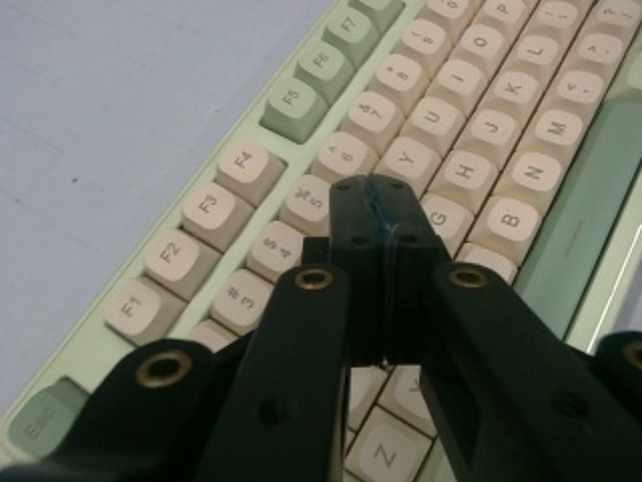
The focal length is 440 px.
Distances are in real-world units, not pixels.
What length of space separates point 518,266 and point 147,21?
23.4cm

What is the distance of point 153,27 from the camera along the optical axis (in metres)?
0.242

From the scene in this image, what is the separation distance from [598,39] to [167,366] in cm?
17.2

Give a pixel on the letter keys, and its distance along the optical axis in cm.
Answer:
[480, 151], 14.2 cm

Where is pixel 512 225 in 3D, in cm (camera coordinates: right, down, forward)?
(5.7, -0.4, 12.7)

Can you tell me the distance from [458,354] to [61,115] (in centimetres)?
23.6

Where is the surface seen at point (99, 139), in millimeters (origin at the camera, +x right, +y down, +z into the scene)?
(-107, -49, 215)

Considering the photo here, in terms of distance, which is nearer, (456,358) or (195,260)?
(456,358)

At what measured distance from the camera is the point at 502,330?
6.4cm

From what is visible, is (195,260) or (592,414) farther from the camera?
(195,260)

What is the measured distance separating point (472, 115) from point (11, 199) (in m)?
0.208

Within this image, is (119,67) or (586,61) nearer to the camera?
(586,61)

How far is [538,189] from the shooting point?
0.130 meters

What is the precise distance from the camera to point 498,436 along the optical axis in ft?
0.183

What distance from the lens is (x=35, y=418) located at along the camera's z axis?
122mm

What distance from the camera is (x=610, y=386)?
2.32 inches

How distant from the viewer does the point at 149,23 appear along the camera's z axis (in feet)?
0.802

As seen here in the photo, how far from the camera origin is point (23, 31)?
261 millimetres
